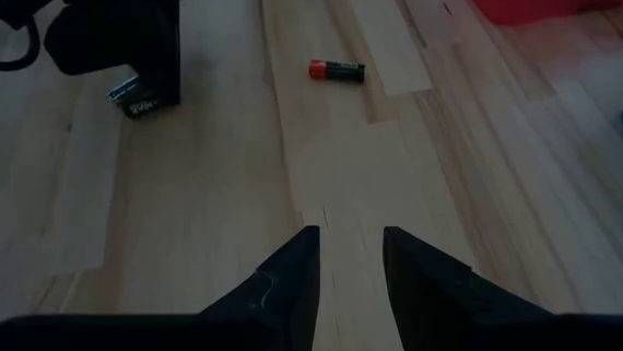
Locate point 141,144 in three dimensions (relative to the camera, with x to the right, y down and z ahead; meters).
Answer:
(-0.142, -0.026, 0.299)

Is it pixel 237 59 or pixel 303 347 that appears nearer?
pixel 303 347

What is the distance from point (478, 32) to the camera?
1.096 feet

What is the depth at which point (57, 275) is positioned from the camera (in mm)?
246

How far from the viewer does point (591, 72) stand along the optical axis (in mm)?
298

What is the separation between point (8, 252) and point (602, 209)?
1.383 ft

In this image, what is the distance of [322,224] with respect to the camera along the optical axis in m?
0.248

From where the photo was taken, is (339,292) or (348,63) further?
(348,63)

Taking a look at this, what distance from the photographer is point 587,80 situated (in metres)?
0.294

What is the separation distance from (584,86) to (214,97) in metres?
0.317

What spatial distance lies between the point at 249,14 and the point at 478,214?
0.299 meters

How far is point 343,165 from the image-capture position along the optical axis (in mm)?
271

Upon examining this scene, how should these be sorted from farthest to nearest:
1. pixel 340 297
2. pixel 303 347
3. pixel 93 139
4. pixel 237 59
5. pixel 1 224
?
pixel 237 59 > pixel 93 139 > pixel 1 224 > pixel 340 297 > pixel 303 347

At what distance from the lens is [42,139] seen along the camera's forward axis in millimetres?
311

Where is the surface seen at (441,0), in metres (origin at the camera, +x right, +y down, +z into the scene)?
(0.134, -0.181, 0.363)

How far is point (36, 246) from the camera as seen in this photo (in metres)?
0.259

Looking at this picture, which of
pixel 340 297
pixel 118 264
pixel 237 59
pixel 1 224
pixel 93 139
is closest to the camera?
pixel 340 297

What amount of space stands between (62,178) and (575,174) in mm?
394

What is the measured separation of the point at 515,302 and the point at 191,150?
0.886 ft

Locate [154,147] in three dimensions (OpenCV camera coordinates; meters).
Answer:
(-0.130, -0.024, 0.296)

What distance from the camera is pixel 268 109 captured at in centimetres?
30.7

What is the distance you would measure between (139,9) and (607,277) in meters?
0.342

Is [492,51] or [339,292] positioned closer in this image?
[339,292]
